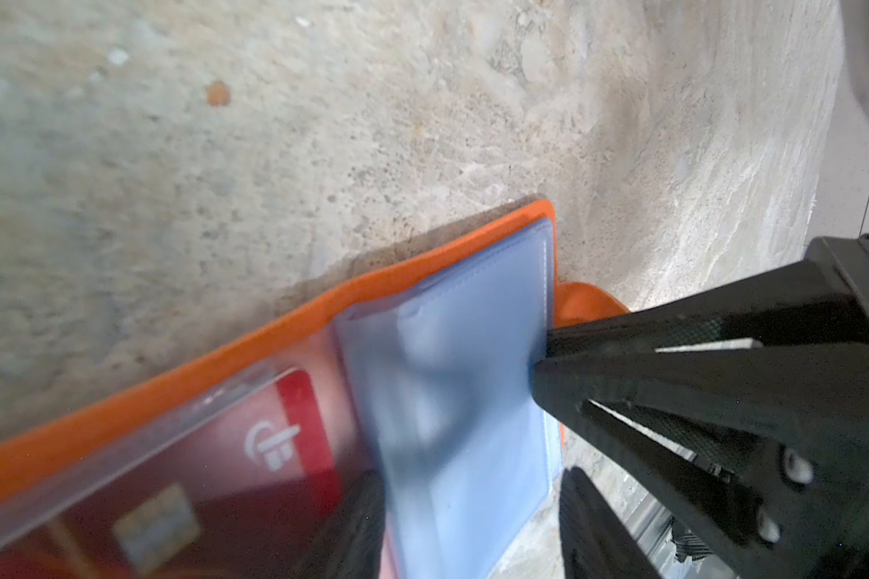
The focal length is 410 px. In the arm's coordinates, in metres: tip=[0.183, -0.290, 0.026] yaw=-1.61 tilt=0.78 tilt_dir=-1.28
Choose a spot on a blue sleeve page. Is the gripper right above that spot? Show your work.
Blue sleeve page: at (463, 423)
Going straight down, the gripper lands at: (435, 466)
Error right in the image ~ 0.010 m
Error up in the image ~ 0.006 m
Image right, in the arm's axes = (cos(yaw), sin(yaw)) = (cos(-1.61), sin(-1.61)) = (-0.039, -0.999)
Image up, in the arm's axes = (-sin(yaw), cos(yaw)) = (0.999, -0.039)
Move = error right * image right + error up * image up = 0.010 * (-0.039, -0.999) + 0.006 * (0.999, -0.039) = (0.006, -0.010) m
Goal = tip + move = (0.183, -0.290) + (0.006, -0.010) = (0.189, -0.300) m
Length of the move = sqrt(0.006**2 + (-0.010)**2) = 0.012 m
Lined up (within 0.02 m)? 0.012 < 0.02, so yes
